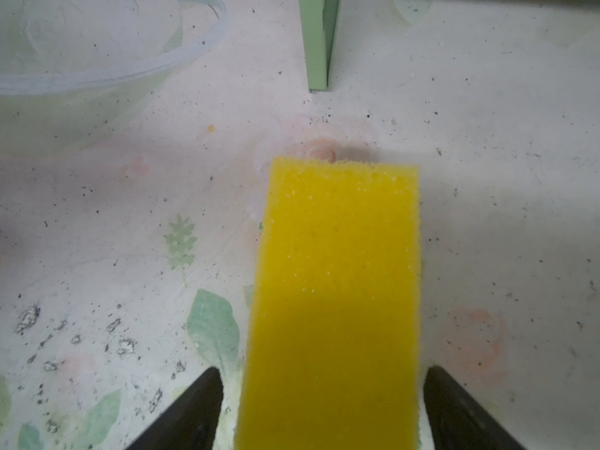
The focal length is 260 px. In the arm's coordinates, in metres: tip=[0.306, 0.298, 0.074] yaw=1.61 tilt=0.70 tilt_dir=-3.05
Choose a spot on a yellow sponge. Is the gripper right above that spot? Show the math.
Yellow sponge: at (329, 381)
Spot straight below the gripper: (321, 380)
Offset right in the image ~ 0.003 m
Offset up in the image ~ 0.000 m
Image right, in the arm's axes = (cos(yaw), sin(yaw)) = (cos(1.61), sin(1.61)) = (-0.039, 0.999)
Image up, in the arm's axes = (-sin(yaw), cos(yaw)) = (-0.999, -0.039)
Move = offset right * image right + offset up * image up = 0.003 * (-0.039, 0.999) + 0.000 * (-0.999, -0.039) = (0.000, 0.003) m
Target = tip + move = (0.306, 0.298) + (0.000, 0.003) = (0.306, 0.301) m
Distance to move = sqrt(0.000**2 + 0.003**2) = 0.003 m
Lined up (within 0.02 m)? 0.003 < 0.02, so yes
